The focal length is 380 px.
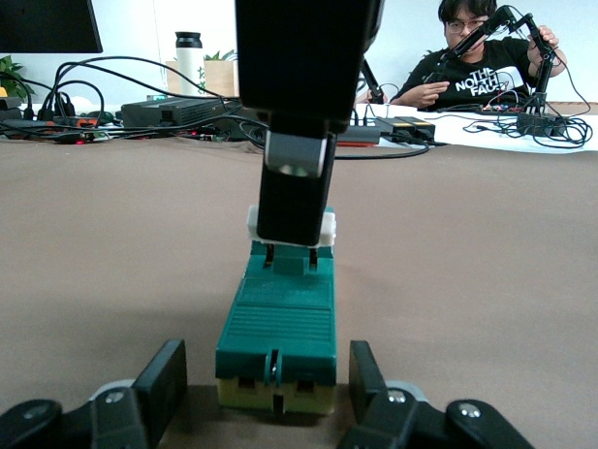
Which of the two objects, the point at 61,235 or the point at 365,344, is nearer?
the point at 365,344

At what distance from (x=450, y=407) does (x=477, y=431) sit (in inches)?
0.41

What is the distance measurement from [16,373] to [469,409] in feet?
0.581

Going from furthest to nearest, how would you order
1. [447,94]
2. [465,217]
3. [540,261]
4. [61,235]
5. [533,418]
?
1. [447,94]
2. [465,217]
3. [61,235]
4. [540,261]
5. [533,418]

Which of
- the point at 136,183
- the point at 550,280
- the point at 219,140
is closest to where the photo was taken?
the point at 550,280

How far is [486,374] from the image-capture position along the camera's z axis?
159 millimetres

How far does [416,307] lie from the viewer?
0.204m

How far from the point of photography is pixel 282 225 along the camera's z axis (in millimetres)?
157

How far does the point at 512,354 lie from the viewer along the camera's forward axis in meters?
0.171

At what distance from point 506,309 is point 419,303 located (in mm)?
47

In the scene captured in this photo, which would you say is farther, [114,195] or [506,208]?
[114,195]

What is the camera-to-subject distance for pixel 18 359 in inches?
6.55

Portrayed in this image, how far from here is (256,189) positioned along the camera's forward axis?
39.8 centimetres

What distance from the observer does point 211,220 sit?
1.048 feet

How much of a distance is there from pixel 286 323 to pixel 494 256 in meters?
0.184

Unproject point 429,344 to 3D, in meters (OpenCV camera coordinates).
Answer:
(0.062, 0.057, 0.177)

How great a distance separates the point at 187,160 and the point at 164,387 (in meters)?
0.431

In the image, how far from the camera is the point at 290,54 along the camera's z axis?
11.6cm

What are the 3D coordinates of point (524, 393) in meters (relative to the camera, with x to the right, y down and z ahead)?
(0.091, 0.068, 0.150)

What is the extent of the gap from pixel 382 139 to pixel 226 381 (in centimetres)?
62.6

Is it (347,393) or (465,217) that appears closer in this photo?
(347,393)

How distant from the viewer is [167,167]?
1.591ft

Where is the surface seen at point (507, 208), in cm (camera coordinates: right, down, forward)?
(19.6, -1.5, 35.3)
